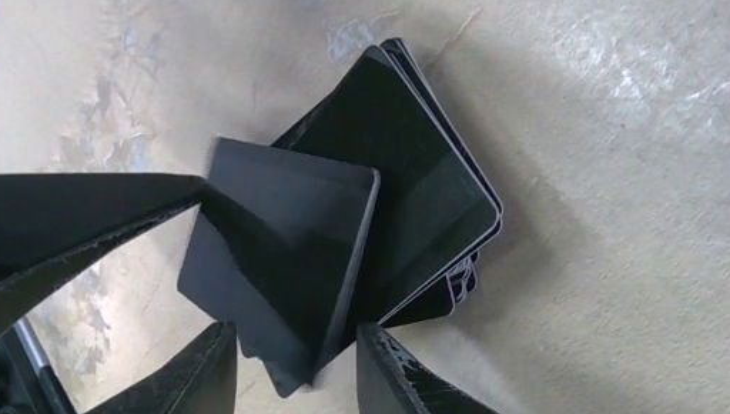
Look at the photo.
(1) Tell me the distance from the viewpoint to pixel (x=388, y=271). I need it in centimetres. Format: JSON
Solution: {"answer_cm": 14.9}
(2) Along the viewing direction, how far away is pixel (x=33, y=326) in centimetres? Format: JSON
Solution: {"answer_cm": 36.3}
(3) What distance separates pixel (x=710, y=189) from pixel (x=541, y=179) in centimetres? Format: JSON
Solution: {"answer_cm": 3.6}
